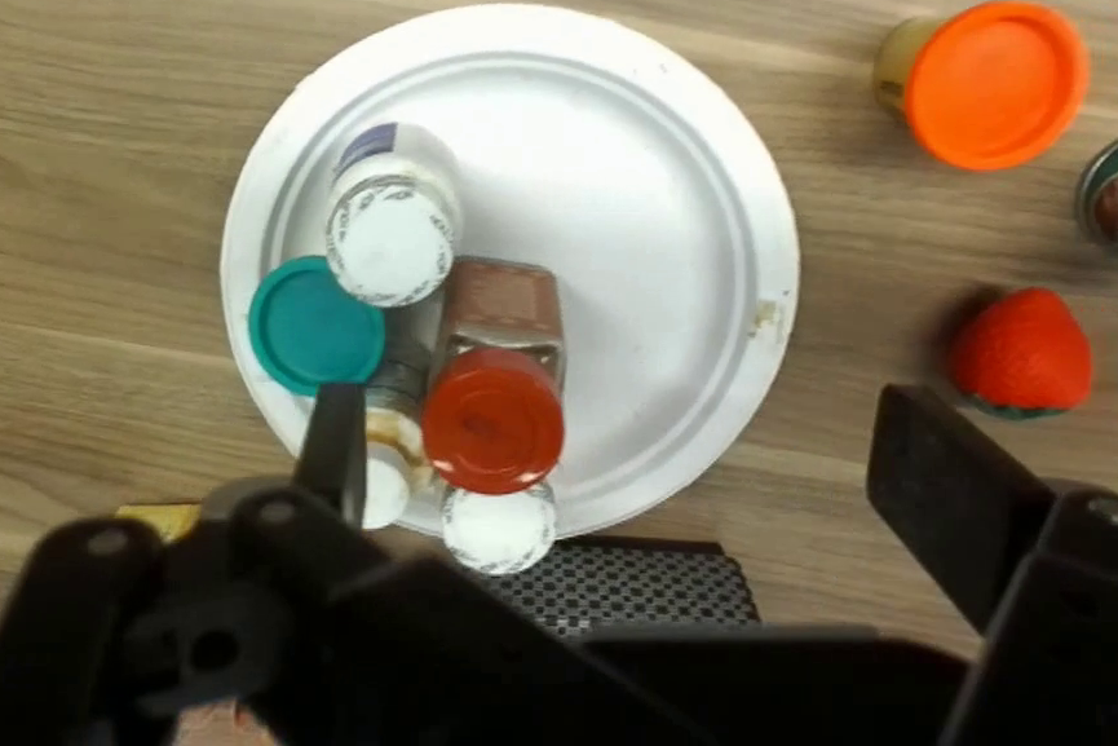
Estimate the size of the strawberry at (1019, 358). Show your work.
Real span ≈ 4.4 cm
Endpoints: (1019, 290), (1019, 411)
Span in the image = 411 − 290 = 121 px
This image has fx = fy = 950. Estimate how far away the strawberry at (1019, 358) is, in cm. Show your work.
Depth = focal length × real span / span in the image = 950 × 4.4 / 121 = 34.5 cm
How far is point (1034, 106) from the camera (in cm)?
29.6
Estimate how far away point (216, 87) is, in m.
0.365
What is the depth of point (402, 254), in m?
0.291
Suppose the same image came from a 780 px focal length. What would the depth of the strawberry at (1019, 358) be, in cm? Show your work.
Depth = focal length × real span / span in the image = 780 × 4.4 / 121 = 28.4 cm
